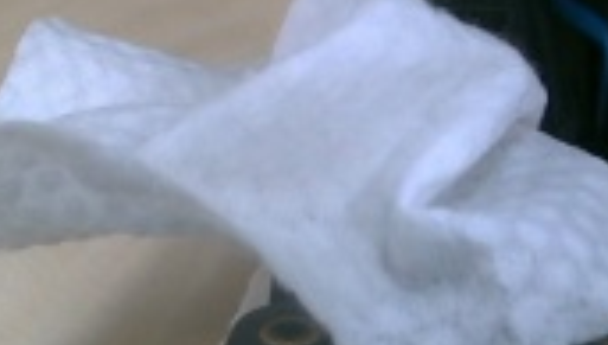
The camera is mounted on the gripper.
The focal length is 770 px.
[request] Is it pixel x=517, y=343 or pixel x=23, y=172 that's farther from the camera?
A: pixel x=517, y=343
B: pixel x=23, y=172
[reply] B
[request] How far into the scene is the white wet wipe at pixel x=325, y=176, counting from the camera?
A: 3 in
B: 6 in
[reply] A
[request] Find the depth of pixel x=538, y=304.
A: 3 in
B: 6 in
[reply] A
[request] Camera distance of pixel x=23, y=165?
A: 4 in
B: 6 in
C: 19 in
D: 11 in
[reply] A
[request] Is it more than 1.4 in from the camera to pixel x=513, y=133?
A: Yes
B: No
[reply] A
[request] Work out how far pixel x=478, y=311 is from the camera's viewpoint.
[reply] 3 in
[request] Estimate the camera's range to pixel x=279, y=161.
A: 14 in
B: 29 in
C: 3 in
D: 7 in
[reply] C
